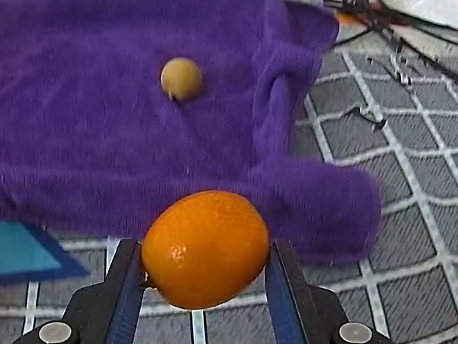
From which side should air be blown at the purple terry towel seen at (67, 133) to move it away from the photo's middle, right or left?
Answer: right
Sliding the camera sideways to get the purple terry towel seen at (67, 133) out of the shot quickest, which way should it move, left or right?
Answer: right
